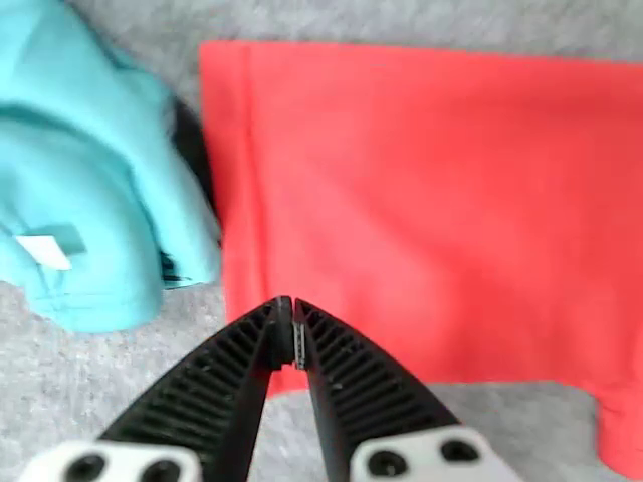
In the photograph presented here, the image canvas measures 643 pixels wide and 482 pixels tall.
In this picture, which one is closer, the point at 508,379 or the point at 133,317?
the point at 133,317

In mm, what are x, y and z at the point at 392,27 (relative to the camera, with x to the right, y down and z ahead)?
(35, -89, 197)

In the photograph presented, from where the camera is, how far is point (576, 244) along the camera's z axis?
0.221 metres

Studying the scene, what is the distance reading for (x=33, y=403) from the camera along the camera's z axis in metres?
0.228

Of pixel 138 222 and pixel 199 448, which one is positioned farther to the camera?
pixel 138 222

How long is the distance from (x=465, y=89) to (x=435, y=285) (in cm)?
9.1

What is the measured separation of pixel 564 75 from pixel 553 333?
12.4 cm

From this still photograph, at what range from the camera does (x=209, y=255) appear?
0.659ft

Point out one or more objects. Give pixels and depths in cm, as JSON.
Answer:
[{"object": "teal shirt", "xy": [91, 172], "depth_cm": 17.2}]

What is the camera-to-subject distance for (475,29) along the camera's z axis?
19.8 cm

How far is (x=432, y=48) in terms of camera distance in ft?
0.651

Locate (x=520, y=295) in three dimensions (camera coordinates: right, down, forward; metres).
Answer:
(0.104, 0.030, 0.226)

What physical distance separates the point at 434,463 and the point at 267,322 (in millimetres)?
55

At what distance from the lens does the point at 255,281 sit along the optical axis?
221 mm

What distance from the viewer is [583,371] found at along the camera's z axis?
23.5 cm

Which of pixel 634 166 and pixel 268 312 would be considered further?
pixel 634 166

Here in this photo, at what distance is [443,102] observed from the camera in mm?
204

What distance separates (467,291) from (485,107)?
0.285 ft
